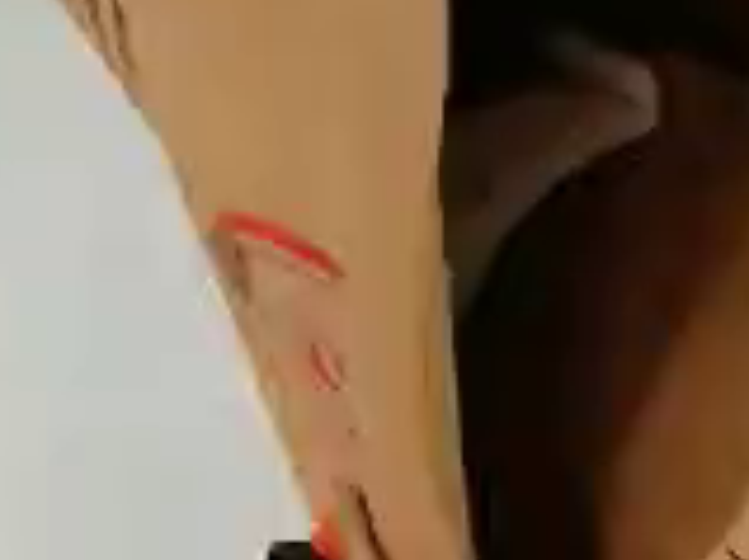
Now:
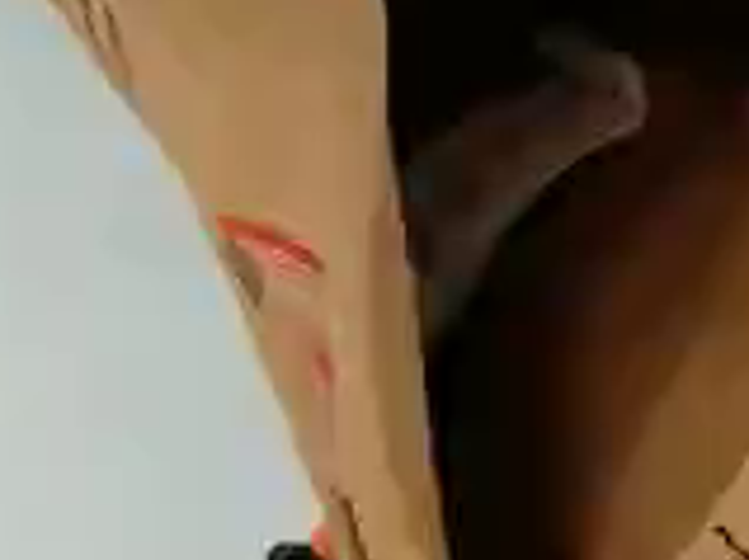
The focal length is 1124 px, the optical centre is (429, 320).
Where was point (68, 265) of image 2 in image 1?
out of view
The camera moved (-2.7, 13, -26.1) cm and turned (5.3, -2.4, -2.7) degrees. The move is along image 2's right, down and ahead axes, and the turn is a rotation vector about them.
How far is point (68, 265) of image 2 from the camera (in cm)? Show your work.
Match in image 1: out of view, so can't triangulate
Depth by eye ≈ 114.2 cm
